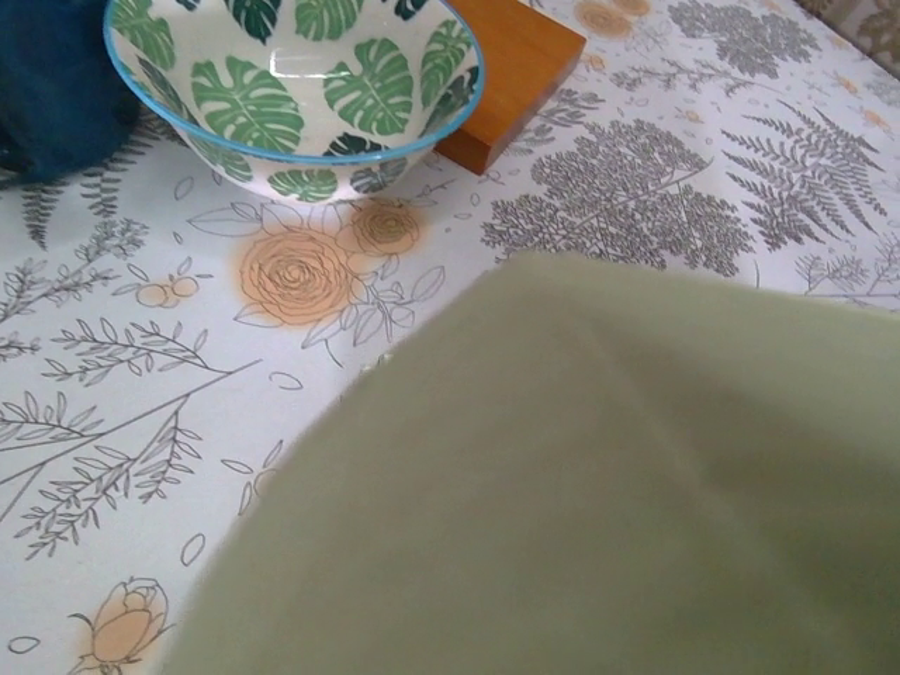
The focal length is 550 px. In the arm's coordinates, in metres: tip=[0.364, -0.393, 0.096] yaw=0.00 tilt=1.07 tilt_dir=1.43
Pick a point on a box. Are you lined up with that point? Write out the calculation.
Box: at (591, 491)
Where the gripper would land if lowered vertically: (401, 604)
Error right in the picture ≈ 0.067 m
Error up in the picture ≈ 0.039 m
Picture right, in the arm's axes = (cos(yaw), sin(yaw)) = (cos(0.00), sin(0.00)) = (1.000, 0.000)
Picture up, in the arm's axes = (-sin(yaw), cos(yaw)) = (0.000, 1.000)
Move = error right · picture right + error up · picture up = 0.067 · (1.000, 0.000) + 0.039 · (0.000, 1.000) = (0.067, 0.039) m
New position = tip + move = (0.364, -0.393) + (0.067, 0.039) = (0.431, -0.354) m
Length of the move = √(0.067² + 0.039²) = 0.078 m
Lined up (within 0.02 m)? 0.078 ≥ 0.02, so no
